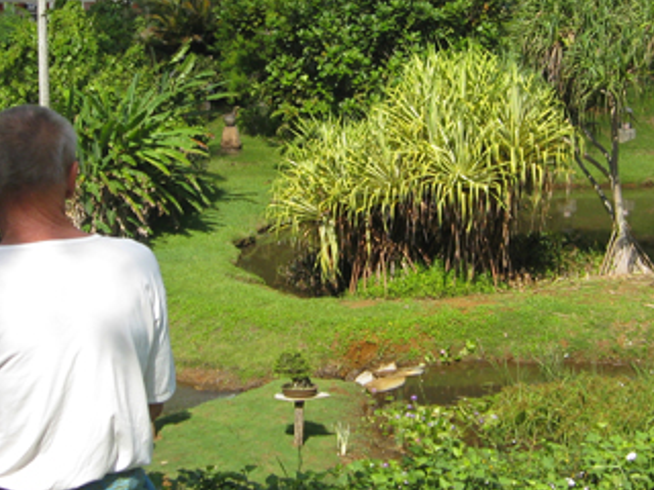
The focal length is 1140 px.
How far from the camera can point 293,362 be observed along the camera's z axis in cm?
934

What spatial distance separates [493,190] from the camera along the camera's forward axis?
13.3 metres

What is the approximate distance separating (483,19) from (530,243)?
763cm

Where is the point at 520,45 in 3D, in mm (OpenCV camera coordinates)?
(2507, -2584, 14608)

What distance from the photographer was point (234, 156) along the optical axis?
24.4 meters

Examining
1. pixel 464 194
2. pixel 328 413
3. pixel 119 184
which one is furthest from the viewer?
pixel 119 184

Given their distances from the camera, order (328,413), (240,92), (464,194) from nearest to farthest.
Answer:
(328,413) → (464,194) → (240,92)

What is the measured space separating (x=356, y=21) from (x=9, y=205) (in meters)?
19.0

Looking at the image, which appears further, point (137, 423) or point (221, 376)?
point (221, 376)

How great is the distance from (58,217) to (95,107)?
14137mm

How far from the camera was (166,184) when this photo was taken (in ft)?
57.4

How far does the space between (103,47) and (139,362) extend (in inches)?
882

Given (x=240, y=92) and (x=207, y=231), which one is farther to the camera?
(x=240, y=92)

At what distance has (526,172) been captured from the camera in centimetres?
1333

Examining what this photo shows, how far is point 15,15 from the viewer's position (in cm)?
2050

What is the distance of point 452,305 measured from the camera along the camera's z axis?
1308cm

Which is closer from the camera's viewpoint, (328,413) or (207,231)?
(328,413)

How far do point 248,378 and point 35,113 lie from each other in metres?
9.42

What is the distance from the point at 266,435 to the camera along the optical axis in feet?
31.0

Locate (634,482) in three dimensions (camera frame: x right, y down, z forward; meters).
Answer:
(1.49, 1.14, 5.65)

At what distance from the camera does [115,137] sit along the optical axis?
16085mm

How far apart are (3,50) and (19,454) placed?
17.2 meters

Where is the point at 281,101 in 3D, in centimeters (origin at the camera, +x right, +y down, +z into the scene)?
(-90, -281, 2202)
